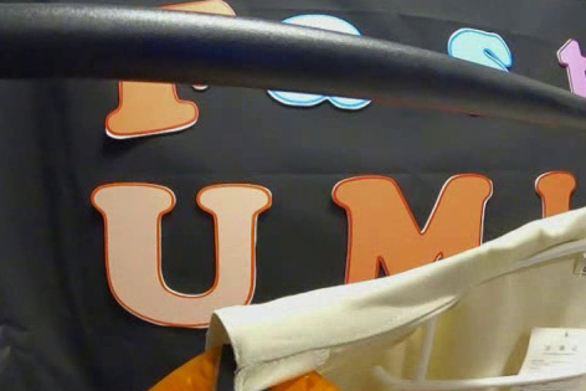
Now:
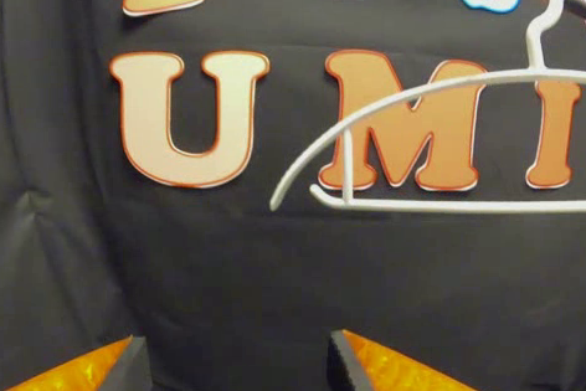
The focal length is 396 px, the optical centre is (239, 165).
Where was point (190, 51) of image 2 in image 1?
[183, 182]
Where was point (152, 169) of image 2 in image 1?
[142, 309]
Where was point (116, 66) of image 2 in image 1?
[98, 197]
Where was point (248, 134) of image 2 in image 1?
[251, 275]
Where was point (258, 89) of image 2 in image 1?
[260, 226]
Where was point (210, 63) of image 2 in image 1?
[206, 198]
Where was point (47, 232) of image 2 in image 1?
[26, 365]
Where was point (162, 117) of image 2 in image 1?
[152, 254]
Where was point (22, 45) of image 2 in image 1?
out of view
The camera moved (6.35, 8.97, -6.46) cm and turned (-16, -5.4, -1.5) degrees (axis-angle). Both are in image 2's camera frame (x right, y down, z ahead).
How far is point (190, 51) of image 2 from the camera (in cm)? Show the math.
Match in image 1: (183, 182)
Lens distortion: too large to triangulate
Depth by eye ~ 76.4 cm
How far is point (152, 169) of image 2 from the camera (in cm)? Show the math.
Match in image 1: (142, 309)
Lens distortion: too large to triangulate
Depth by eye ~ 80.3 cm
